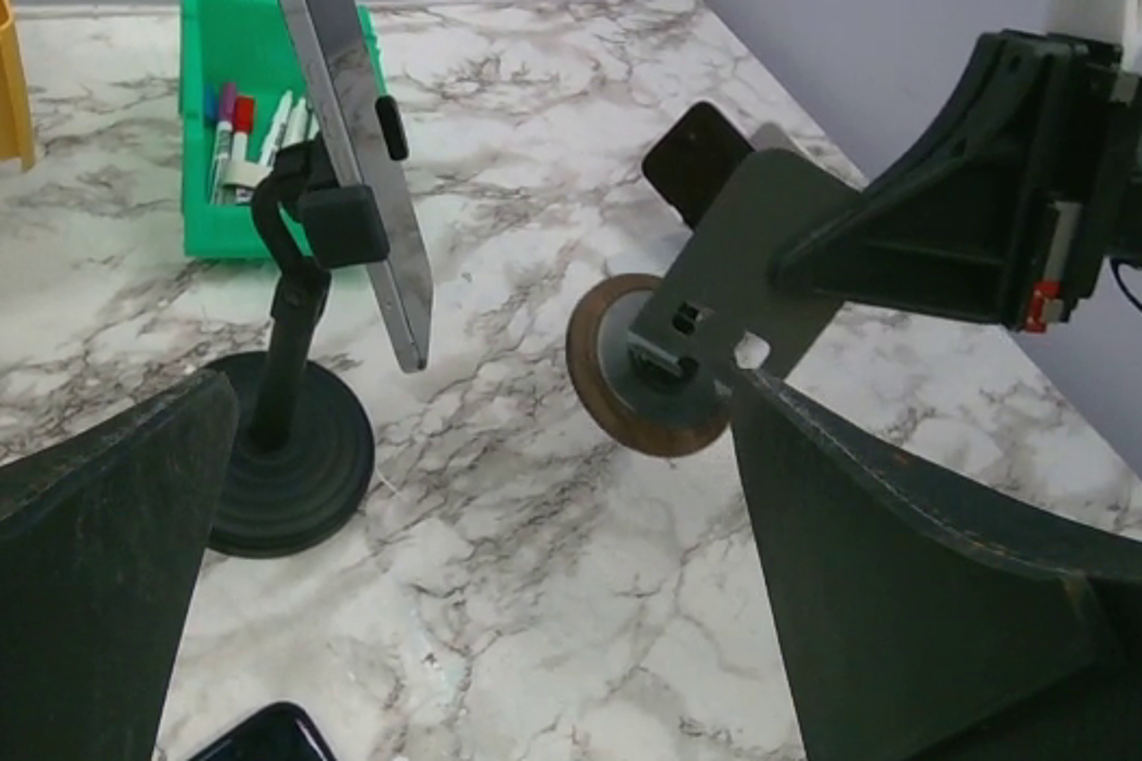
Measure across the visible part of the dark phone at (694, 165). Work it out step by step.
Physical span ≈ 6.9 cm
Edge pixels: (663, 196), (734, 126)
Apparent span = √((734 − 663)² + (196 − 126)²) = 100 px
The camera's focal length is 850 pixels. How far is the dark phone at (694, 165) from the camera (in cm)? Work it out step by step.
Distance from the camera = focal length × physical span / apparent span = 850 × 6.9 / 100 = 58.6 cm
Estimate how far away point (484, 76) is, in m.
0.712
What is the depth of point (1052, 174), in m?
0.289
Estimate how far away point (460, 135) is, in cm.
65.5
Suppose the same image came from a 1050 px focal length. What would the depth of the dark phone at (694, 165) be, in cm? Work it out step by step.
Distance from the camera = focal length × physical span / apparent span = 1050 × 6.9 / 100 = 72.5 cm
